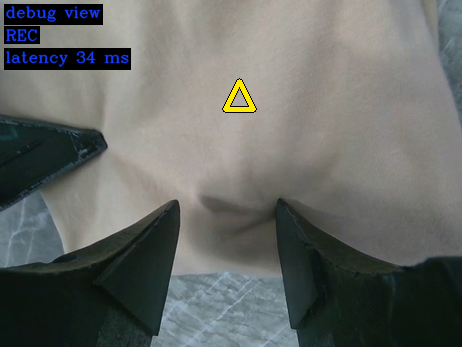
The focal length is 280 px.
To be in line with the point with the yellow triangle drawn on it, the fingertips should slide 0.6 cm to the right.
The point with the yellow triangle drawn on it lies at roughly 14.7 cm from the camera.
